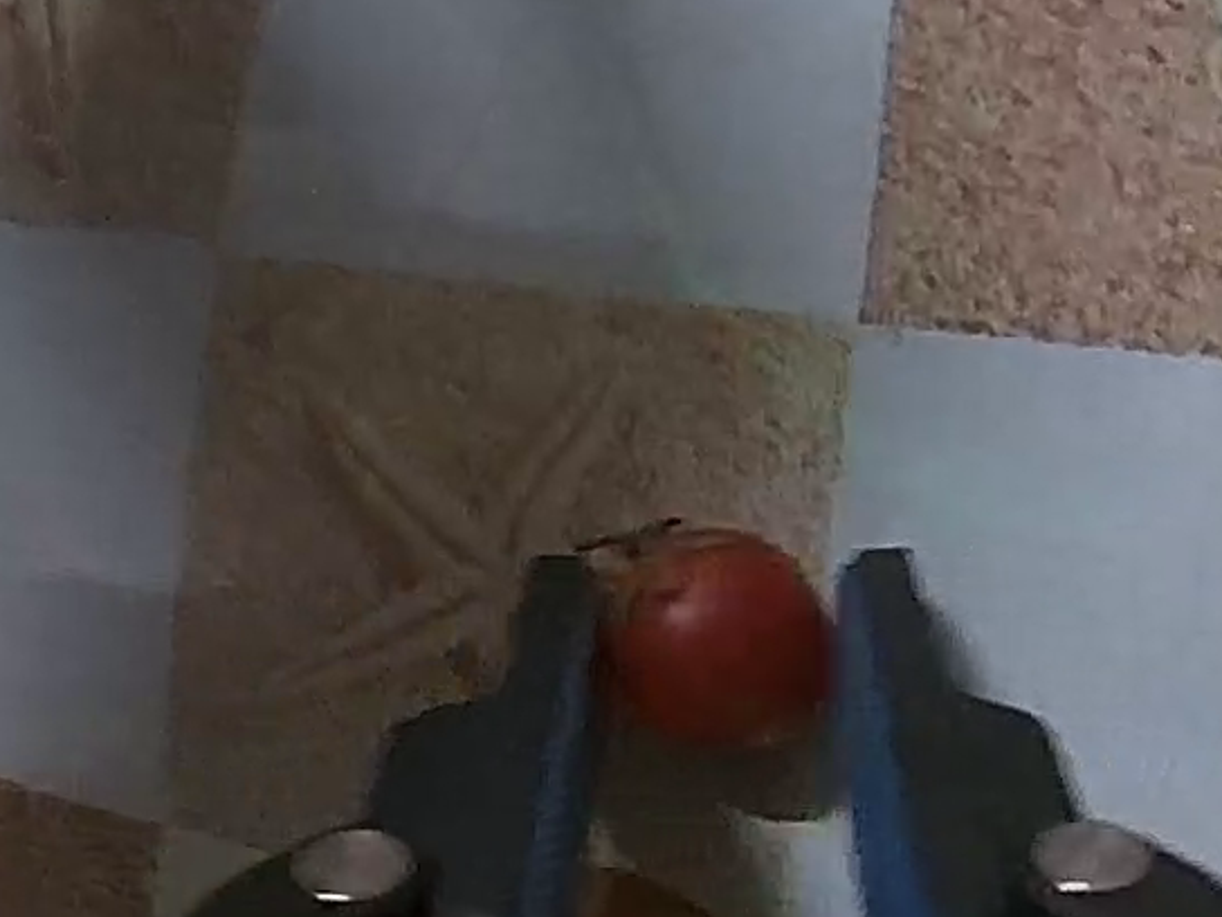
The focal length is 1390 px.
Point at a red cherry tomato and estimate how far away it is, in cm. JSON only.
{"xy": [713, 621], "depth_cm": 11.6}
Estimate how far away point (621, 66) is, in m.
0.14
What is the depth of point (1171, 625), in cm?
12.5
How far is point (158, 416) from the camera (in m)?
0.14
